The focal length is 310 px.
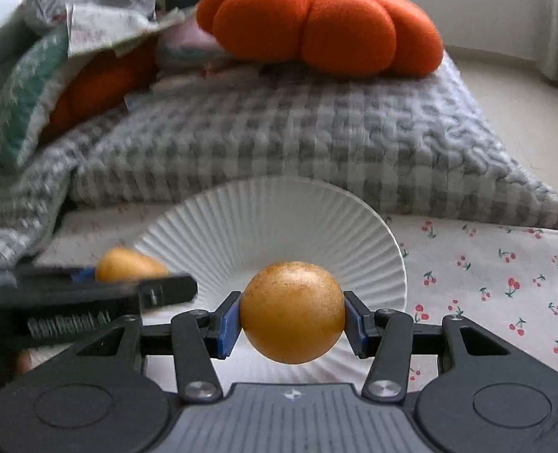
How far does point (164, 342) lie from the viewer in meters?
0.09

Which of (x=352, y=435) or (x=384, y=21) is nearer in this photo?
(x=352, y=435)

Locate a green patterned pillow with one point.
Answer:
[22, 105]

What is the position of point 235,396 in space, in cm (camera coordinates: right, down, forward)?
(-0.9, 3.4, 5.6)

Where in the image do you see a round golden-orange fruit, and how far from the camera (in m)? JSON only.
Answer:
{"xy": [291, 311], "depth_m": 0.116}

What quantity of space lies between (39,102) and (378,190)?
0.54 m

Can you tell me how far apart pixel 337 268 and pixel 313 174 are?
0.331 feet

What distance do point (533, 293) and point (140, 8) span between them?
42.49 inches

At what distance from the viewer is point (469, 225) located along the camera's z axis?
0.785 ft

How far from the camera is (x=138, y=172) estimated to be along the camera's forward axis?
338 mm

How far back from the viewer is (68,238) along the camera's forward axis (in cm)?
35.2

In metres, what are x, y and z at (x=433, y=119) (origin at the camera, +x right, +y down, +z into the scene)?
(0.151, -0.106, 0.267)

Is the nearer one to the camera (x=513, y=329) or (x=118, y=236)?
(x=513, y=329)

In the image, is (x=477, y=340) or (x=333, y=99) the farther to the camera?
(x=333, y=99)

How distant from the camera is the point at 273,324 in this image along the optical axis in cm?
11.6

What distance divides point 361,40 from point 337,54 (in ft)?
0.11

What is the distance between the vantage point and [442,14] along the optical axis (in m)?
1.49

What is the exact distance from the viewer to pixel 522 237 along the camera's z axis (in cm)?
21.8

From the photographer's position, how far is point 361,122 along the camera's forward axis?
0.28 m
